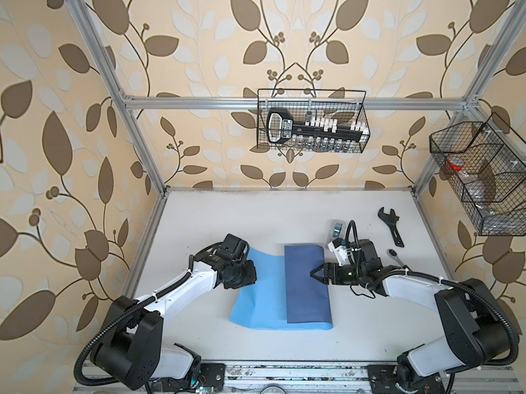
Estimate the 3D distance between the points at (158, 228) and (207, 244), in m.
0.377
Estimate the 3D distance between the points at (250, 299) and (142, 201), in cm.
58.6
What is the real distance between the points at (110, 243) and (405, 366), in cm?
94.2
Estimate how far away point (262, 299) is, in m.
0.896
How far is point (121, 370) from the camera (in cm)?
42.4
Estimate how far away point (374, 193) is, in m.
1.211
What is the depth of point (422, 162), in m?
1.148
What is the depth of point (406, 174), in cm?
119.9
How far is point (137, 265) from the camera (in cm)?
104.4
